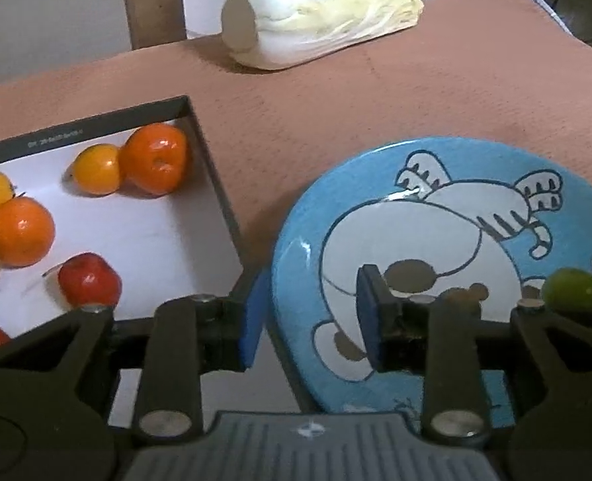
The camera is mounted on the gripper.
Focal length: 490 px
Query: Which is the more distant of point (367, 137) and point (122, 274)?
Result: point (367, 137)
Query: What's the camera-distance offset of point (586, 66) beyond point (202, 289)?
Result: approximately 17.5 cm
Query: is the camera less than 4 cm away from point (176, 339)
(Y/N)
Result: N
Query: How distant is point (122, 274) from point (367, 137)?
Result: approximately 18.6 cm
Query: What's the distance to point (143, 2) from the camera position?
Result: approximately 42.6 cm
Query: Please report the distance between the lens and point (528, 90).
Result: approximately 38.3 cm
